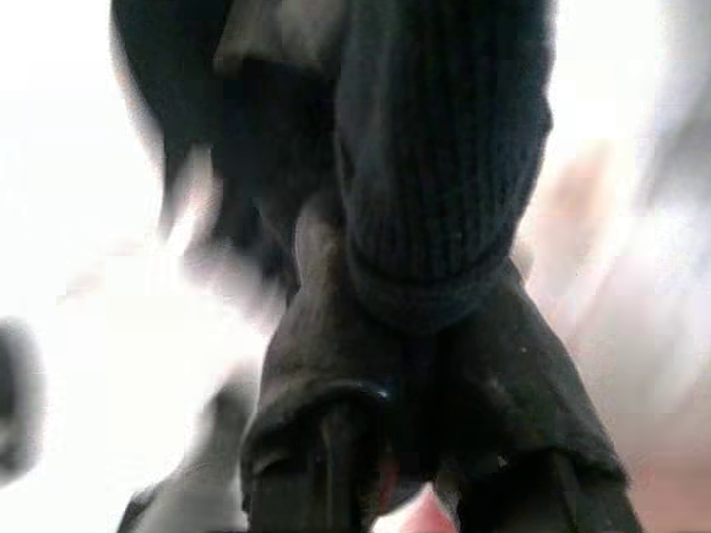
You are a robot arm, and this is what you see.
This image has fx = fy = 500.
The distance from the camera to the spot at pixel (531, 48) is 6.7 cm.
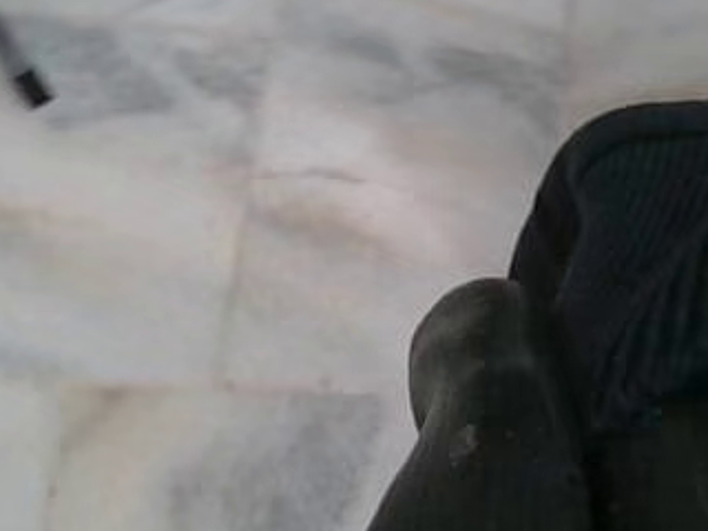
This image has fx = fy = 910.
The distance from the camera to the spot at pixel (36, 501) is 71.6 cm.
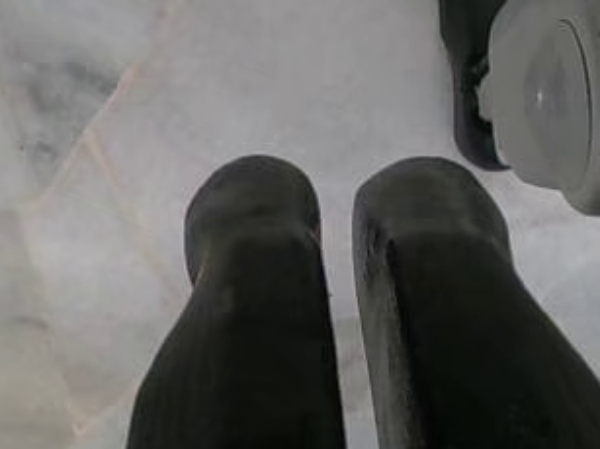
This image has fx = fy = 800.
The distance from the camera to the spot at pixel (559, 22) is 25.8 cm.
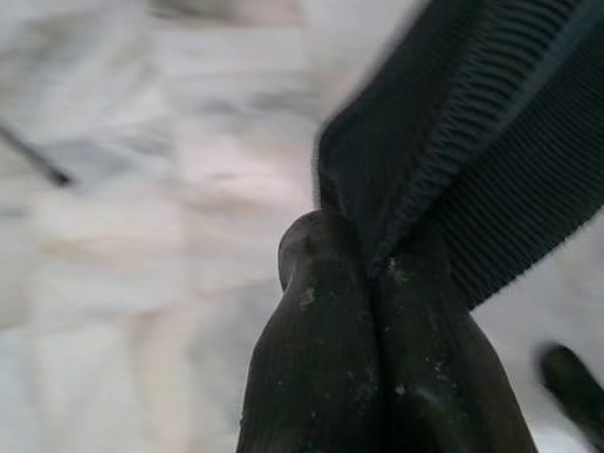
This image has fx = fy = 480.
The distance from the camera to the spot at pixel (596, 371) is 67.7 cm.
